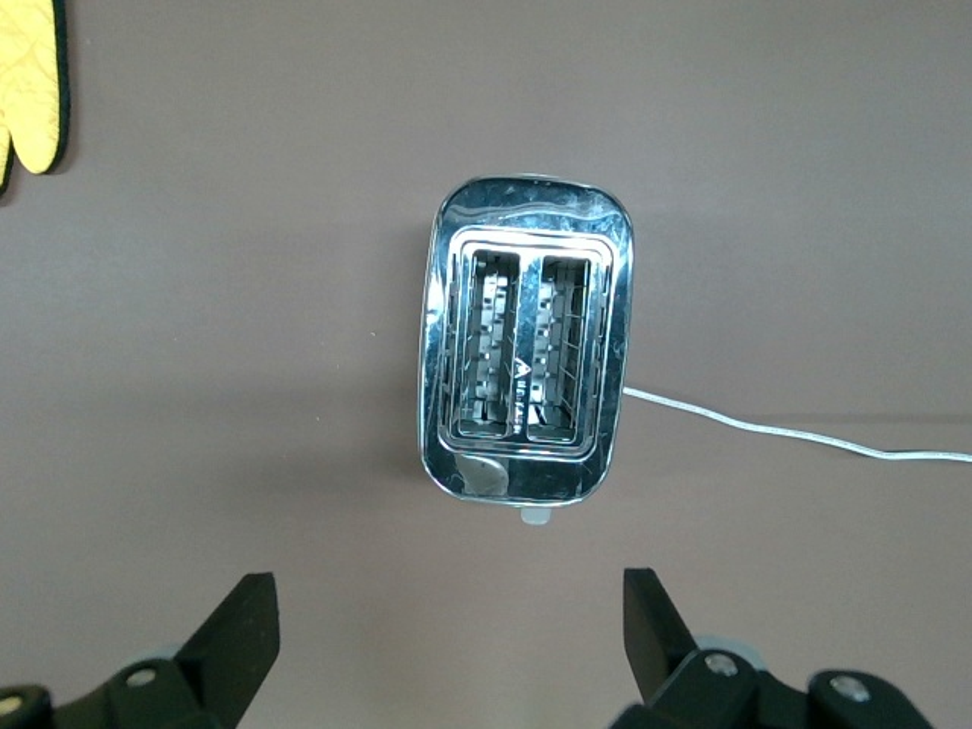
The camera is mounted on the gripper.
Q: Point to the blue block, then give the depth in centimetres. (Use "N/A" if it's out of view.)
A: N/A
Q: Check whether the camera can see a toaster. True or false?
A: true
